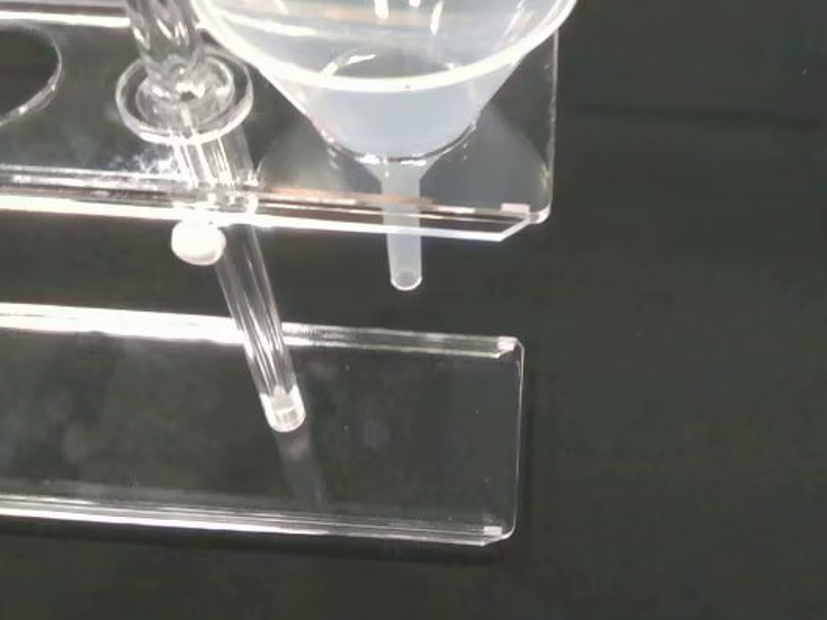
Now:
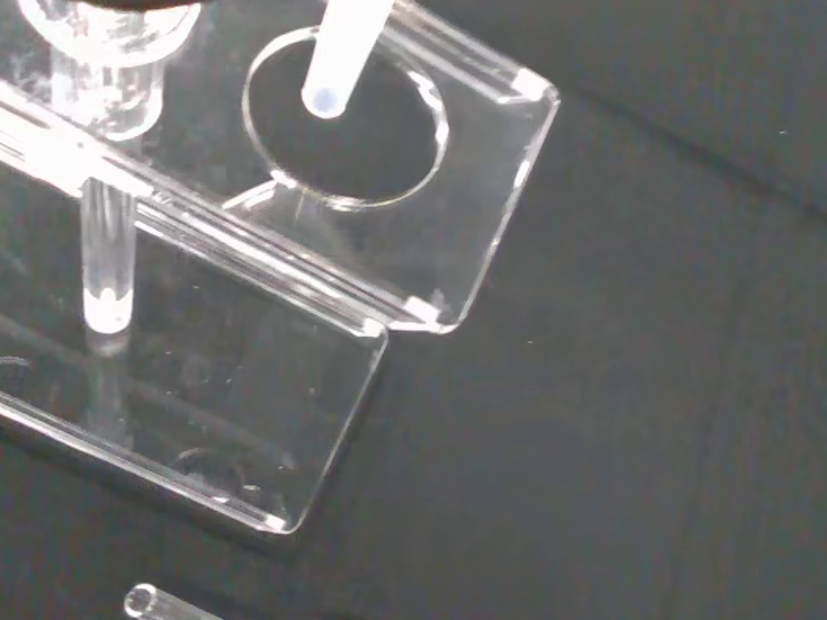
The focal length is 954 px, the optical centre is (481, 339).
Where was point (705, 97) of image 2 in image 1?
[721, 69]
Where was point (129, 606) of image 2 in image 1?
out of view
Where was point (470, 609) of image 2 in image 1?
[674, 592]
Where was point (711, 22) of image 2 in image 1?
[701, 7]
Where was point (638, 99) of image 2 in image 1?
[658, 95]
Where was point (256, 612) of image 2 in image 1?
out of view
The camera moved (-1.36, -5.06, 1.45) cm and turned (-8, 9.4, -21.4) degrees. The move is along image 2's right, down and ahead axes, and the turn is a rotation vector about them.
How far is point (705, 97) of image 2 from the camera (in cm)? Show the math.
Match in image 1: (721, 69)
Lens distortion: small
With the camera's turn undone = (721, 69) rotated by (8, -9.4, 21.4) degrees = (676, 14)
Disparity in y = 14 − 97 = -83 px
Pixels from centre = 14 − 339 = -325 px
Depth = (focal length × move down − pixels from centre × move ahead) ÷ disparity = (954 × (-5.06) − (-325) × 1.45) ÷ (-83) = (-4827.24 − (-471.25)) ÷ (-83) = -4355.99 ÷ (-83) = 52.5 cm
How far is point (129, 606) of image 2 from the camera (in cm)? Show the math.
Match in image 1: out of view, so can't triangulate
Depth ≈ 33.2 cm
